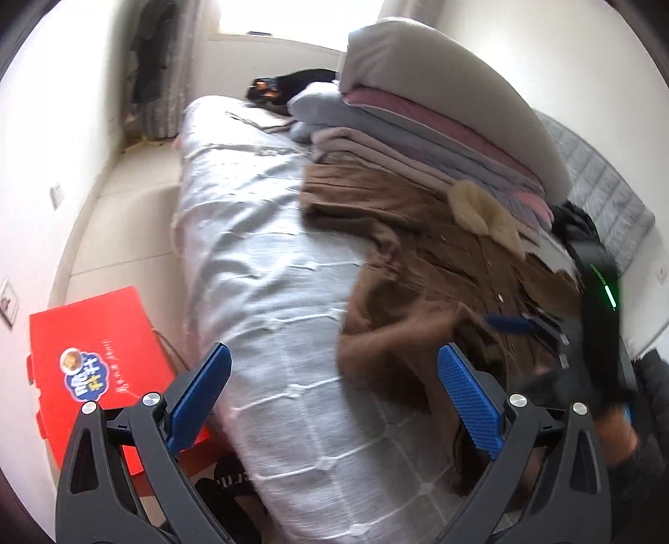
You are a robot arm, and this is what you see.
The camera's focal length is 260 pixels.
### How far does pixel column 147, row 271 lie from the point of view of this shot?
78.3 centimetres

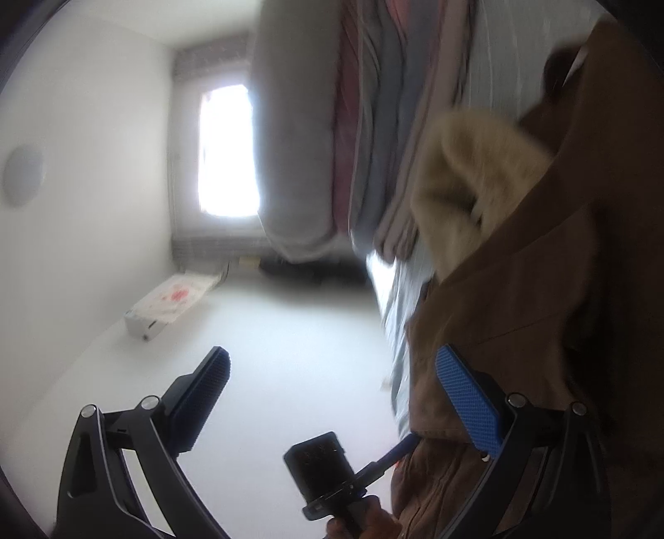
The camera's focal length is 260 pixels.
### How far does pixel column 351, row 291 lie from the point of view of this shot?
268.8 centimetres

